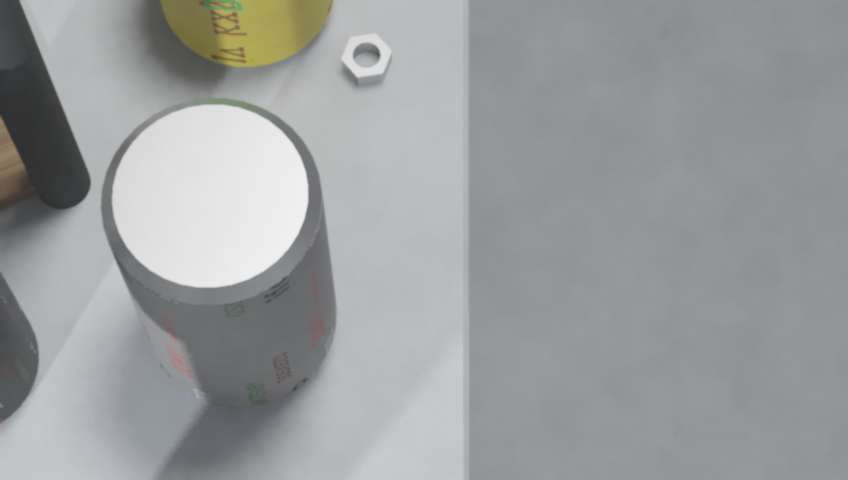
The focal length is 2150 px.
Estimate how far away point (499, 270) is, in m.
1.739
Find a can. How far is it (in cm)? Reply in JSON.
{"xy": [224, 249], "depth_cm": 63.3}
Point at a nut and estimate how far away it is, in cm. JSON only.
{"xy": [362, 47], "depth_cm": 78.4}
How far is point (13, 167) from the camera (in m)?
0.763
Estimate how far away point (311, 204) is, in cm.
63.9
